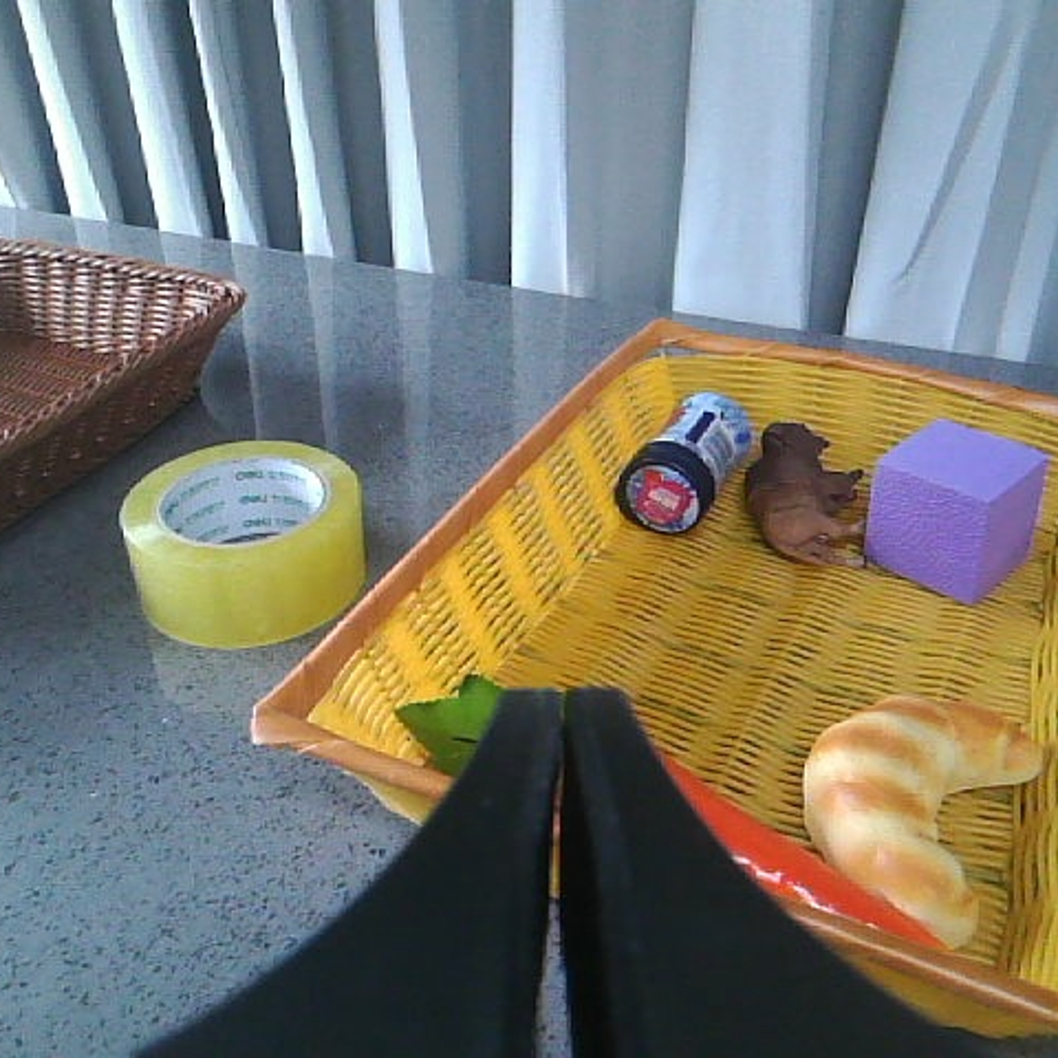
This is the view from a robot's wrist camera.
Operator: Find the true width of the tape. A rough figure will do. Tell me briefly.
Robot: Something like 4 in.
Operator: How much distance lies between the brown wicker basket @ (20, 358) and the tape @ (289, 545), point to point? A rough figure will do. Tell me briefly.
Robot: It's about 14 in.
